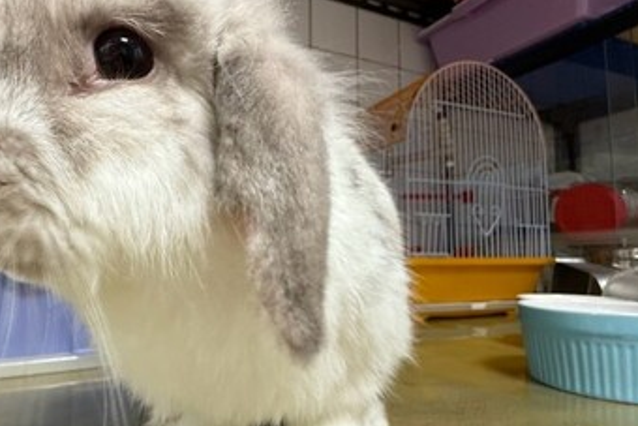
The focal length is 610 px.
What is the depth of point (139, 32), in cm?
29.6
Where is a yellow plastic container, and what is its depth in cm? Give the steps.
Position in the image: (473, 278)
Endpoints: (411, 284), (552, 259)
Size in pixels = sqrt((552 - 411)^2 + (284 - 259)^2) = 143 px
True size: about 18.2 cm
Distance = focal length * true size / size in pixels = 610 * 18.2 / 143 = 77.6 cm
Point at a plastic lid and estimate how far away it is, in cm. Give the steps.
Position in the image: (590, 209)
Endpoints: (554, 211), (625, 207)
Size in pixels = sqrt((625 - 554)^2 + (211 - 207)^2) = 71 px
True size: about 9.8 cm
Distance = focal length * true size / size in pixels = 610 * 9.8 / 71 = 84.2 cm
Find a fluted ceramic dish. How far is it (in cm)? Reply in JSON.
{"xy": [616, 348], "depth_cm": 46.0}
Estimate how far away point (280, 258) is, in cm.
27.5
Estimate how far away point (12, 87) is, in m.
0.289
